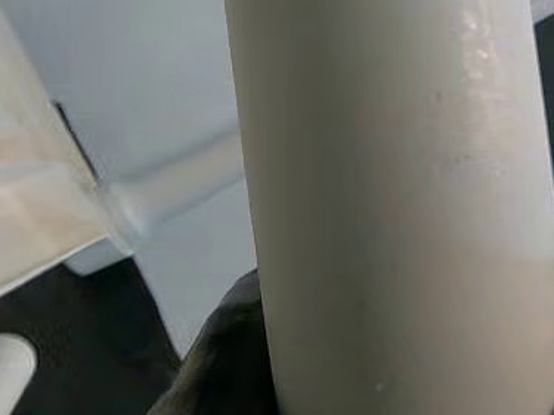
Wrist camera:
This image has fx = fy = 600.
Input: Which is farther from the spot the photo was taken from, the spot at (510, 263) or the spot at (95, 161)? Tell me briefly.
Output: The spot at (95, 161), by depth.
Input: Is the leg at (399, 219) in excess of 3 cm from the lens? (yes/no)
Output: yes
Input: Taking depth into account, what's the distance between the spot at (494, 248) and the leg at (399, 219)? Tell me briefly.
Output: I'd say 1.0 cm.
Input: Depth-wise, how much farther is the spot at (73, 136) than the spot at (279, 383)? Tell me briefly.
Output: About 44.6 cm.
